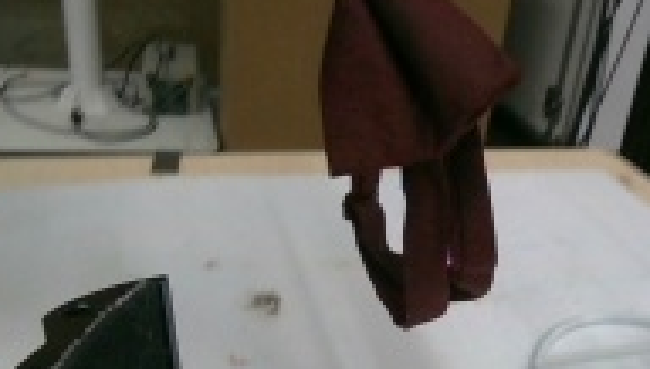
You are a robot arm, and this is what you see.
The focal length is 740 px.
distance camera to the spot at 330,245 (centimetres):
50
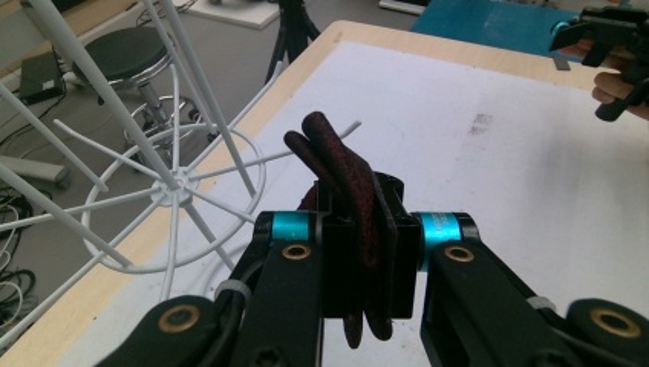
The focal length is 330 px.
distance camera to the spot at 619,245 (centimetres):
36
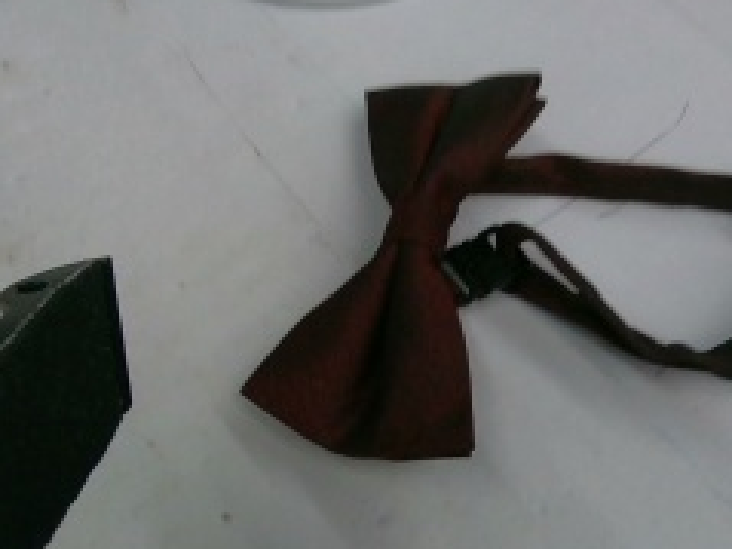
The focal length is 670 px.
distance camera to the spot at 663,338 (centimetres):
18
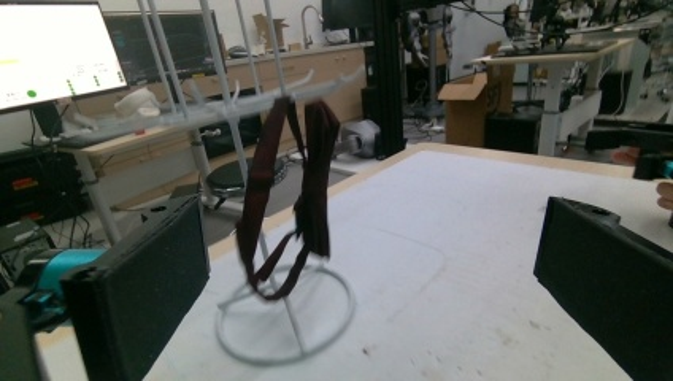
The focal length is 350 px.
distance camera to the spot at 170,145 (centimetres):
197
